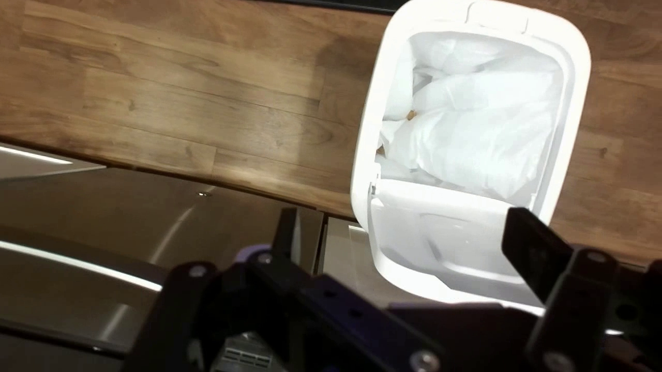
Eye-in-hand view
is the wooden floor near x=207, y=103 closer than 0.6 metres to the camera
No.
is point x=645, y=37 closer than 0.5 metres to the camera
No.
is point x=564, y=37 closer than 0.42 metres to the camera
No.
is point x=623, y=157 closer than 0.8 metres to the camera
No.
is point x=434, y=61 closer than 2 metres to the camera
Yes.
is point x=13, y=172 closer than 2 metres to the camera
Yes.
